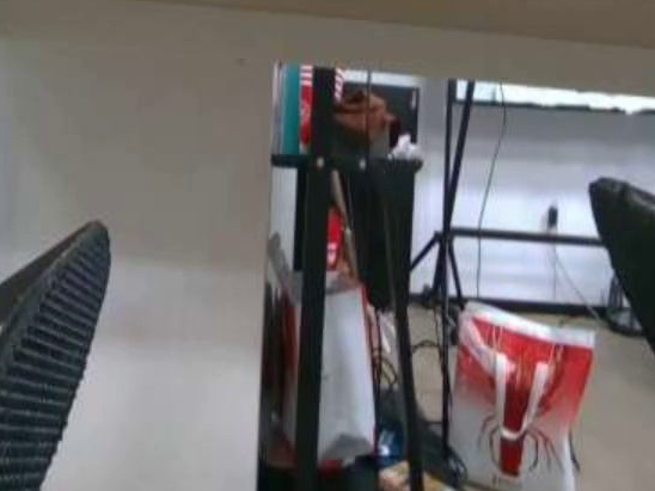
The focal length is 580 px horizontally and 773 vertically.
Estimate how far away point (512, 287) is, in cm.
293.0
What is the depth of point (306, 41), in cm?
72.9
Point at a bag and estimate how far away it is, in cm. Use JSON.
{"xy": [522, 368], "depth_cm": 130.5}
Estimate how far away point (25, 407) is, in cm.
8.3
